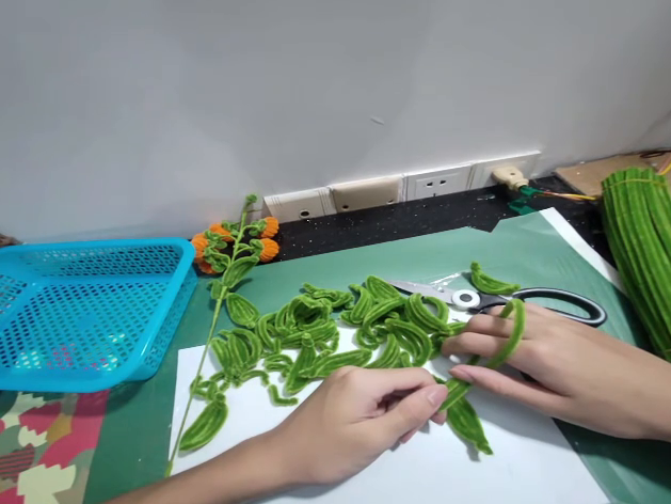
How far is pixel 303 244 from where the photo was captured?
0.432 meters

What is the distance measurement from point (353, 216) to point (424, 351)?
0.843 feet

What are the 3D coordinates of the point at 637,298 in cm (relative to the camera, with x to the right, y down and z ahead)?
(26.0, 5.4, 29.6)

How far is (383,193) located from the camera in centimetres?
45.2

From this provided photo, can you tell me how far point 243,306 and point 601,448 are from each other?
327 millimetres

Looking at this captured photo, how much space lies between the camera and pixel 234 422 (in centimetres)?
26.5

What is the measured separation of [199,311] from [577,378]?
0.345 meters

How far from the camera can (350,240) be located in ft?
1.390

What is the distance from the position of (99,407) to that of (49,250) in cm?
26.5

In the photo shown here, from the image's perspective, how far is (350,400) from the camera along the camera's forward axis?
0.207 meters

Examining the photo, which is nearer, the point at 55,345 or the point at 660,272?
the point at 660,272

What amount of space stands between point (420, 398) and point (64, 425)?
1.036ft

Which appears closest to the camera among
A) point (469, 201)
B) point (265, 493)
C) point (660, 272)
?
point (265, 493)

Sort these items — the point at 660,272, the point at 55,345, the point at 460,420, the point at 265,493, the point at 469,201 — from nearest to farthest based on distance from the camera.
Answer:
1. the point at 265,493
2. the point at 460,420
3. the point at 660,272
4. the point at 55,345
5. the point at 469,201

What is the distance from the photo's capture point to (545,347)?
0.212 m

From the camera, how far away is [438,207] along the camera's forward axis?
0.455 metres

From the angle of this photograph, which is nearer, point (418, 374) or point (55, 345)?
point (418, 374)

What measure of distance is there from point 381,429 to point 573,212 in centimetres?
38.8

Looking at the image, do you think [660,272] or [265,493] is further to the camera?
[660,272]

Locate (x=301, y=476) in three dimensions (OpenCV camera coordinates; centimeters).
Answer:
(-2.1, 18.0, 18.8)

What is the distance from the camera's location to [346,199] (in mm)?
454

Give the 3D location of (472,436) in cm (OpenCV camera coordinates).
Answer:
(9.9, 17.6, 23.1)

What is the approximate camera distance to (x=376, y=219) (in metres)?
0.451
